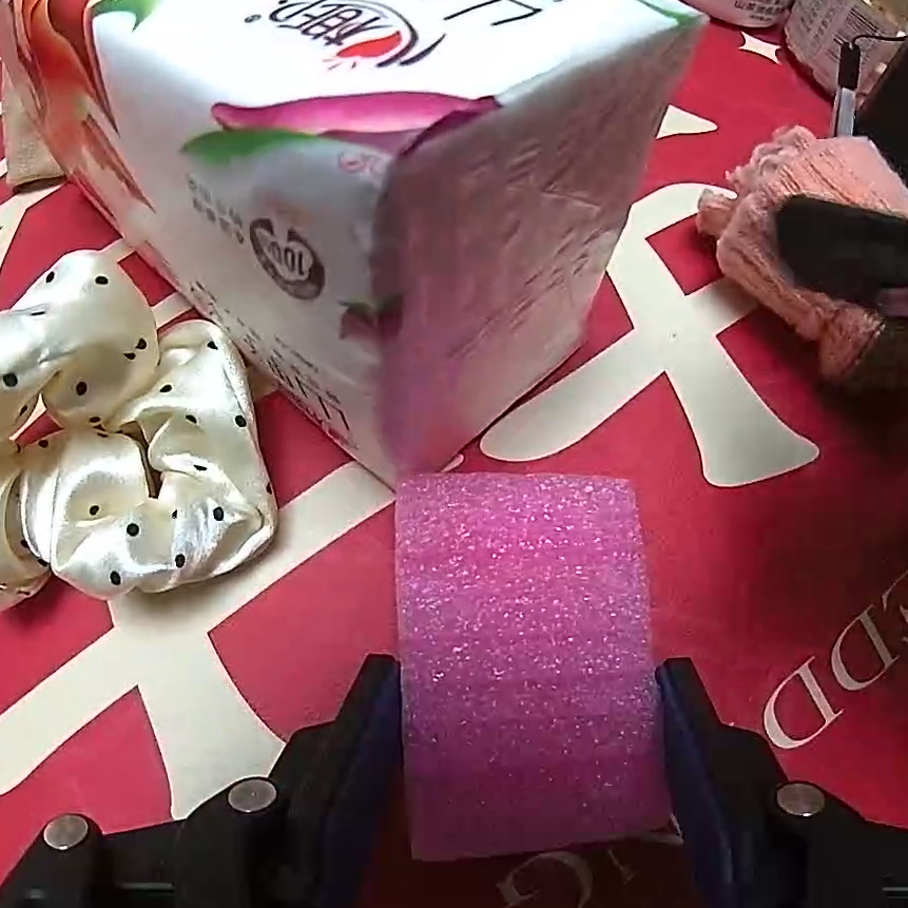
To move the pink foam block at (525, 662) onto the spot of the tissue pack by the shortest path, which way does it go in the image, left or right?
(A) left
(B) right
(A) left
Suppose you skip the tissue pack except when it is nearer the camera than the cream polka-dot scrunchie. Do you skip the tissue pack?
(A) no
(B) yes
(A) no
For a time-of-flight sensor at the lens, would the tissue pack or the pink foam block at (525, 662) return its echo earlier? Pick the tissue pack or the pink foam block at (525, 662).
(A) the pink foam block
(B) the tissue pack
(B) the tissue pack
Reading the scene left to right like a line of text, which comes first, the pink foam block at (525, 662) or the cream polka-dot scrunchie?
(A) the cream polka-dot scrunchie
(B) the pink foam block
(A) the cream polka-dot scrunchie
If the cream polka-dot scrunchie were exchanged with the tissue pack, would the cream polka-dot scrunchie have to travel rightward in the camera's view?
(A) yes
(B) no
(A) yes
